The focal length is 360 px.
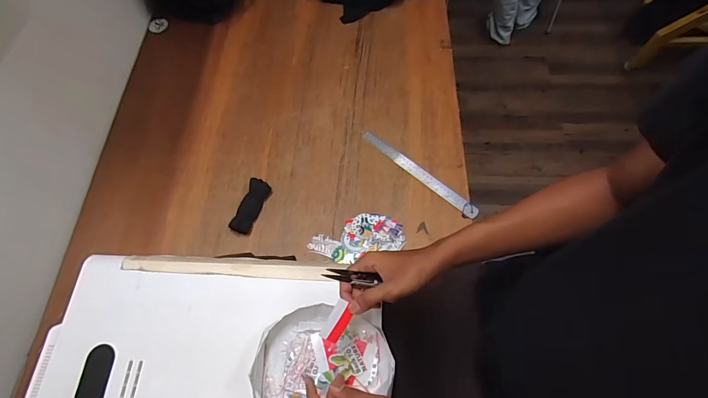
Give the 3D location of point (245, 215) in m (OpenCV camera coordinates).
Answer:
(-0.243, 0.036, 0.817)

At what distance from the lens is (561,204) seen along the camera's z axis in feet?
1.456

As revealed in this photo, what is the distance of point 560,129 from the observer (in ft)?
6.159

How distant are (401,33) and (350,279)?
0.852 meters

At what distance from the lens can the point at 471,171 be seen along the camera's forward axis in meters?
1.765

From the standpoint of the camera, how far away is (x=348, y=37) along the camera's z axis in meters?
1.074

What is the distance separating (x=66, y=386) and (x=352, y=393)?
17.26 inches

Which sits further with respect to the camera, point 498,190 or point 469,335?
point 498,190

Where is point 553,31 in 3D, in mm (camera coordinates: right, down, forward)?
(1194, -1009, 2187)

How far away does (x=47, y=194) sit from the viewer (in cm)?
87.8

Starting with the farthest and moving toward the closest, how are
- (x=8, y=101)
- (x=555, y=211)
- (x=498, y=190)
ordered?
(x=498, y=190) > (x=8, y=101) > (x=555, y=211)

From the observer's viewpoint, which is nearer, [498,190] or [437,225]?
[437,225]

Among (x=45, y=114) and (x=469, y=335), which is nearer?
(x=469, y=335)

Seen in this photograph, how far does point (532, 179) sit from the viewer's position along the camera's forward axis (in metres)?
1.755

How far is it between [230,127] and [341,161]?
0.982 ft

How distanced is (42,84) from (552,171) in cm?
192.1

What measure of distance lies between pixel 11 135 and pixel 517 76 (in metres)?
2.116

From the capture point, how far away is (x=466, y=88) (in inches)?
78.88

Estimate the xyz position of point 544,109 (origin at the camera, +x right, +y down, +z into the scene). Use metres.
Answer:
(1.004, -0.474, 1.925)

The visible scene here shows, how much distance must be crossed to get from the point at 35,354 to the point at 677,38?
2769 mm

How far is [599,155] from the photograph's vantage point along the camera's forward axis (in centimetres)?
179.1

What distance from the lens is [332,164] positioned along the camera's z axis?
2.895ft

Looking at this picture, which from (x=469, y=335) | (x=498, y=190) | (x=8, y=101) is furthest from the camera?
(x=498, y=190)
